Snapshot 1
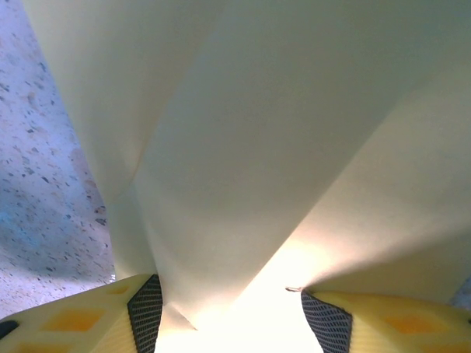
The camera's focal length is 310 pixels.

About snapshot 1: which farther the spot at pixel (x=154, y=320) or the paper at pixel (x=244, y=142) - The spot at pixel (x=154, y=320)
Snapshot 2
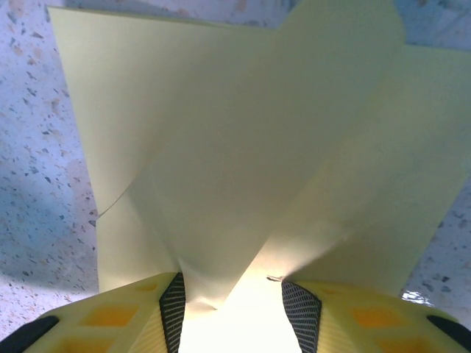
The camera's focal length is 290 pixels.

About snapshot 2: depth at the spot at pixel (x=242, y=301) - 98mm
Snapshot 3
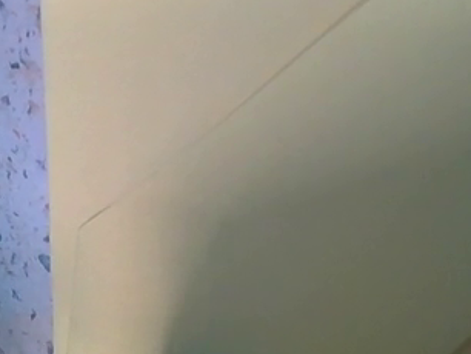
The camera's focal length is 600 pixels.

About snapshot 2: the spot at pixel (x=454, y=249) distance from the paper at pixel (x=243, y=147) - 55mm
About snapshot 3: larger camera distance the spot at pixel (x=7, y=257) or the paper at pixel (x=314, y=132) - The spot at pixel (x=7, y=257)
